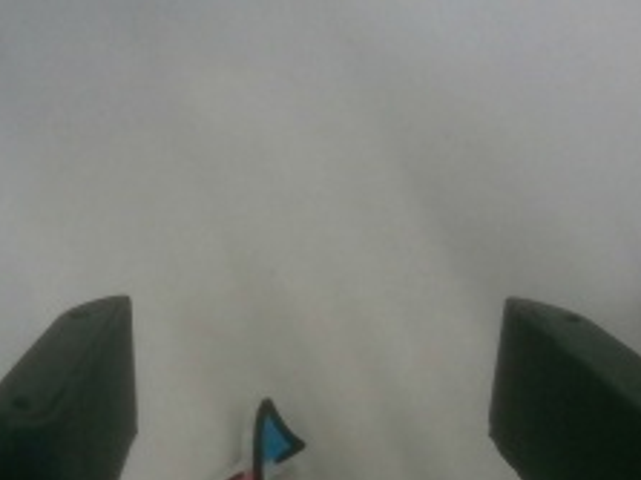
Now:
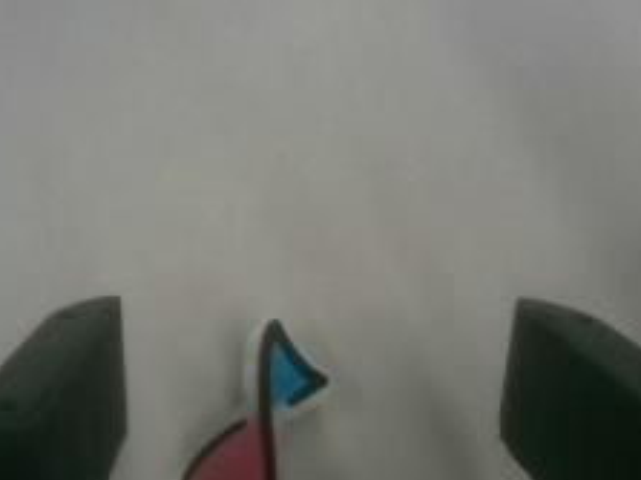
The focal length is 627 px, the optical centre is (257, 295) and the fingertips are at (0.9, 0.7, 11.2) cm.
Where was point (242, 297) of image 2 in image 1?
[239, 381]
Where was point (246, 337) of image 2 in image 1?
[245, 411]
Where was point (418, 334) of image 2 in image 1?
[373, 415]
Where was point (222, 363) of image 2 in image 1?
[225, 431]
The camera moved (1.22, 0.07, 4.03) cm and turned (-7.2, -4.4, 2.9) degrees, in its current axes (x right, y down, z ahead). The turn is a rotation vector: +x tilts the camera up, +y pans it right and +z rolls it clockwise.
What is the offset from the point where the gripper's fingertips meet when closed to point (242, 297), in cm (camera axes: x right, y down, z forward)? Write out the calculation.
Match in image 1: (239, 381)
Lens distortion: small
With the camera's turn undone = (239, 381) rotated by (7.2, 4.4, -2.9) degrees = (290, 301)
Disparity in x = 290 - 242 = 48 px
Pixels from centre = 290 - 257 = 33 px
Depth = (focal length * move right - pixels from centre * move ahead) / disparity = (627 * 1.22 - 33 * 4.03) / 48 = (764.94 - 132.99) / 48 = 631.95 / 48 = 13.2 cm
Right of the camera = (x - centre x) * depth / focal length = (242 - 257) * 13.2 / 627 = -0.3 cm
Down from the camera = (y - centre y) * depth / focal length = (297 - 295) * 13.2 / 627 = 0.0 cm
Offset = (right, down, depth) - fingertips = (-0.3, 0.0, 13.2) - (0.9, 0.7, 11.2) = (-1.2, -0.7, 2.0) cm
Between the fingers? no
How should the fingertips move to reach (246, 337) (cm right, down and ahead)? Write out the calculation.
Match in image 1: (245, 411)
Lens distortion: small
With the camera's turn undone = (245, 411) rotated by (7.2, 4.4, -2.9) degrees = (297, 330)
Disparity in x = 297 - 246 = 51 px
Pixels from centre = 297 - 257 = 40 px
Depth = (focal length * move right - pixels from centre * move ahead) / disparity = (627 * 1.22 - 40 * 4.03) / 51 = (764.94 - 161.2) / 51 = 603.74 / 51 = 11.8 cm
Right of the camera = (x - centre x) * depth / focal length = (246 - 257) * 11.8 / 627 = -0.2 cm
Down from the camera = (y - centre y) * depth / focal length = (337 - 295) * 11.8 / 627 = 0.8 cm
Offset = (right, down, depth) - fingertips = (-0.2, 0.8, 11.8) - (0.9, 0.7, 11.2) = (-1.1, 0.1, 0.6) cm
Between the fingers? yes
